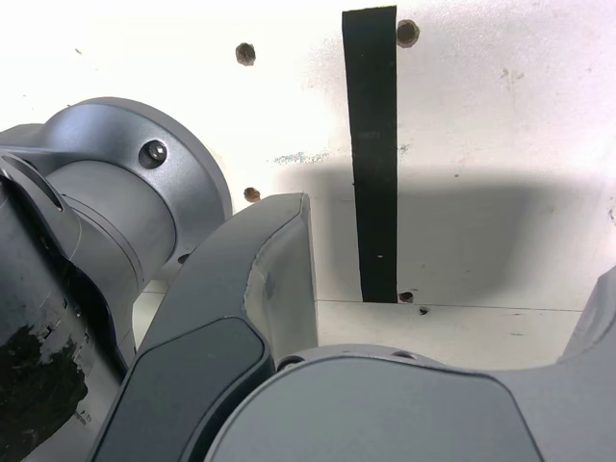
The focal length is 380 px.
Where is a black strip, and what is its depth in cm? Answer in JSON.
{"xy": [369, 29], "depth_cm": 14.1}
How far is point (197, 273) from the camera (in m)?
0.09
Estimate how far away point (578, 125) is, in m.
0.15
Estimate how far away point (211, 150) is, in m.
0.18
